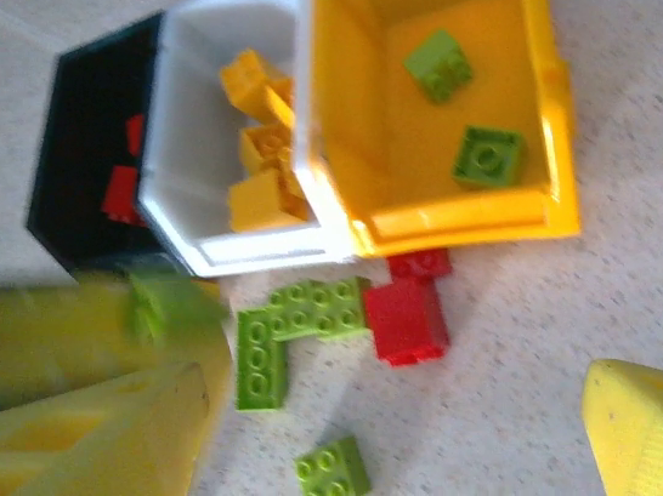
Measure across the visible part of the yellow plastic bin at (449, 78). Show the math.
Real size ~ 12.5 cm
Opposite edges: (309, 93), (566, 66)
Size in pixels = sqrt((566 - 309)**2 + (93 - 66)**2) = 258 px
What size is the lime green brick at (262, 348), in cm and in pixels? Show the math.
Real size ~ 6.2 cm
Opposite edges: (262, 308), (262, 410)
Size in pixels = 410 - 308 = 102 px
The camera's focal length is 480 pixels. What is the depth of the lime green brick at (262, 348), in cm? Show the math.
Distance = focal length * real size / size in pixels = 480 * 6.2 / 102 = 29.2 cm
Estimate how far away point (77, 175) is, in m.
0.364
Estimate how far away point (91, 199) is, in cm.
37.2
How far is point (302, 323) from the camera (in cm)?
28.1
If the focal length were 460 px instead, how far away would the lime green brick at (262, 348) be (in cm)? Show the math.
Distance = focal length * real size / size in pixels = 460 * 6.2 / 102 = 28.0 cm
